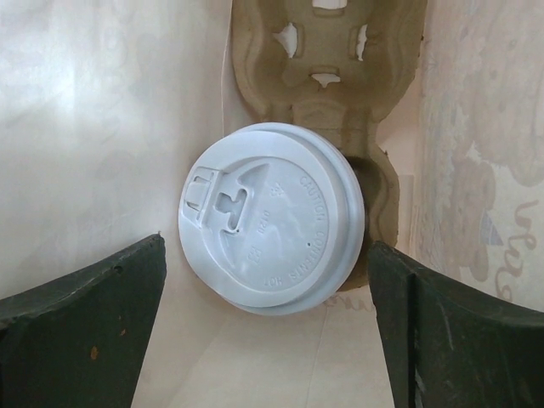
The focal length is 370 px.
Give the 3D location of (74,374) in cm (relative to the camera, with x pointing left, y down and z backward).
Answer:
(4.6, 4.0, -8.6)

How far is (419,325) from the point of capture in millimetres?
92

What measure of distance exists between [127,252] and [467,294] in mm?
102

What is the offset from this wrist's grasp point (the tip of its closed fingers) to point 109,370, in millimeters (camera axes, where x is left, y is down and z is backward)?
(43, 29, 47)

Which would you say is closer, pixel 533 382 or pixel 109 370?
pixel 533 382

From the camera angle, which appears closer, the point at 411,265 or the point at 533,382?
the point at 533,382

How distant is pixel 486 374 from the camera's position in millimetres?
62

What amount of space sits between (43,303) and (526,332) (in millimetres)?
94

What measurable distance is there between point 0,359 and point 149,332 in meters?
0.071

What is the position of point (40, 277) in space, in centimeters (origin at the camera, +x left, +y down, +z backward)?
(8.1, 2.6, -12.8)

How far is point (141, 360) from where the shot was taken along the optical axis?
12.5 centimetres

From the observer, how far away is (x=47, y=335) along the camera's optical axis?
0.249ft

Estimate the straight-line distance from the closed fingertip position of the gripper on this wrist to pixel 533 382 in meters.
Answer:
0.105

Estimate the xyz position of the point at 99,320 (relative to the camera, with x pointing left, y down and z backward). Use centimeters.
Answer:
(4.5, 3.1, -9.7)

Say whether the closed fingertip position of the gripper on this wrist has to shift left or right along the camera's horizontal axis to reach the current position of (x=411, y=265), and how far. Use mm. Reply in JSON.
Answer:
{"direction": "right", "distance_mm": 45}

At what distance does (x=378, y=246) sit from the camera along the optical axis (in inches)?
5.18

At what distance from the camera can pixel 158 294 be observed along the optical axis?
141 millimetres

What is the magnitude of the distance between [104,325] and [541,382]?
0.098 m

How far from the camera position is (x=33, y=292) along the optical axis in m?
0.091

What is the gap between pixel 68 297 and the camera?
8.6cm

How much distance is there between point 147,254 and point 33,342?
6.0cm

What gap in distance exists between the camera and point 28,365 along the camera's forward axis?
7.0cm
